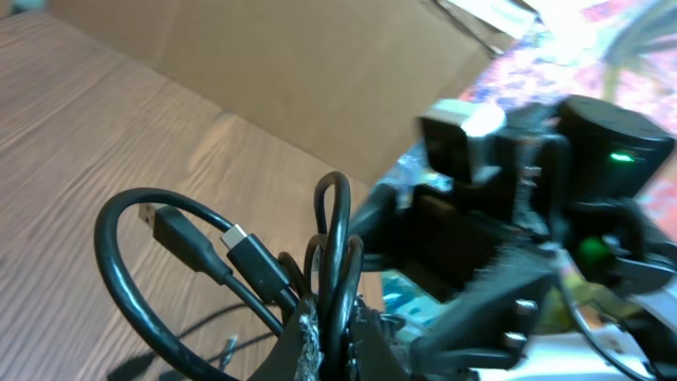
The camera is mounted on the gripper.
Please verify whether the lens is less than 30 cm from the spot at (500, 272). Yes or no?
Yes.
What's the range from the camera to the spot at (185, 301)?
45 cm from the camera.
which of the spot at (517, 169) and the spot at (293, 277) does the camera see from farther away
The spot at (517, 169) lies farther out.
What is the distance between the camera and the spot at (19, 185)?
Looks like 42 cm.
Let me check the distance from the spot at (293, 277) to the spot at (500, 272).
It comes to 10 cm.
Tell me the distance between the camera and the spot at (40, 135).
Somewhere near 48 cm.
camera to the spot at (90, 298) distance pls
Somewhere near 39 cm.
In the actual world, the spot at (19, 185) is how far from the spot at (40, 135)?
That's roughly 10 cm.
